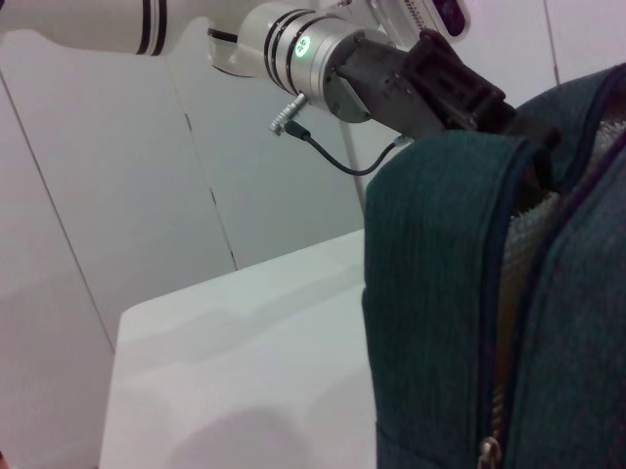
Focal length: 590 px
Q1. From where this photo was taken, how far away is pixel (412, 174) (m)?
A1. 0.187

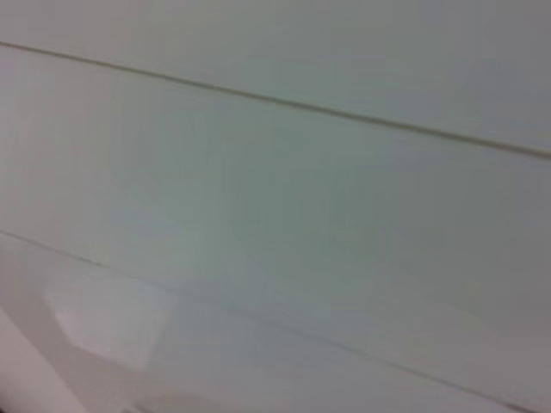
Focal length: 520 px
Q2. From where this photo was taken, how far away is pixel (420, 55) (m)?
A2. 0.347

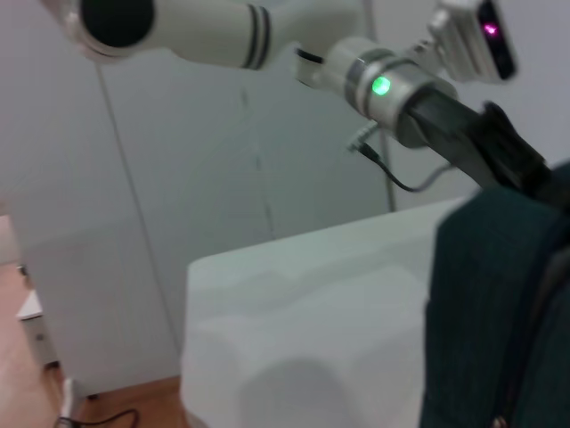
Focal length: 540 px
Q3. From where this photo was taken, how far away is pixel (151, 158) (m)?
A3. 1.546

